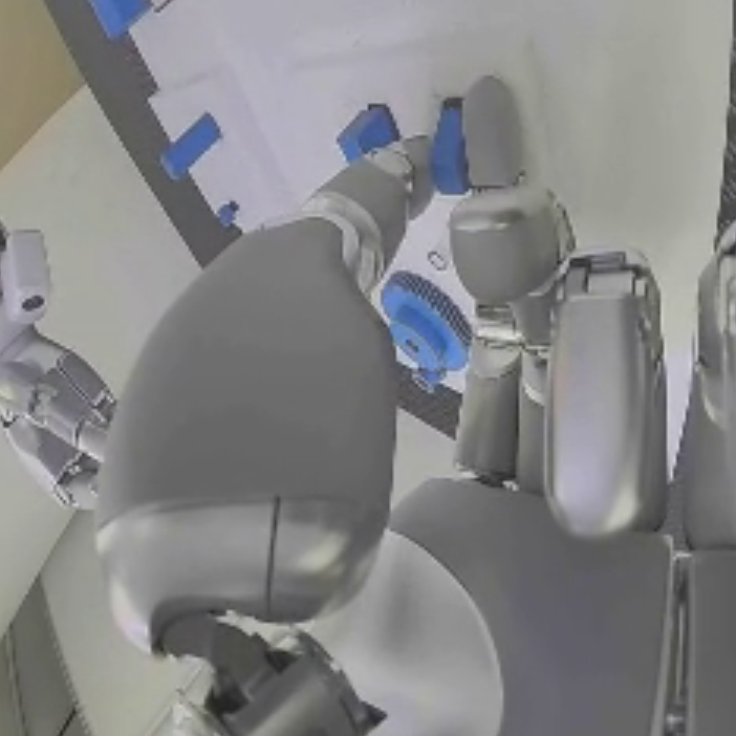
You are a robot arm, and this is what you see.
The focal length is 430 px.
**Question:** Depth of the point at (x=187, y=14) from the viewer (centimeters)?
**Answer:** The depth is 19.5 cm.

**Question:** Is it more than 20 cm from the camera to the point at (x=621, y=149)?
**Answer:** No

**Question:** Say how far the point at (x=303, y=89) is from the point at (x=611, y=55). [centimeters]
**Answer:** Straight line: 13.0 cm.

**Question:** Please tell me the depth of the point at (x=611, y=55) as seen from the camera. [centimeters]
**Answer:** Somewhere near 7.8 cm.

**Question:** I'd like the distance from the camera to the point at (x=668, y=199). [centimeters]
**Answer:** It's about 9.5 cm away.

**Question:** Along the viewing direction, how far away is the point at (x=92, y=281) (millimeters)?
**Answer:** Looks like 1290 mm.

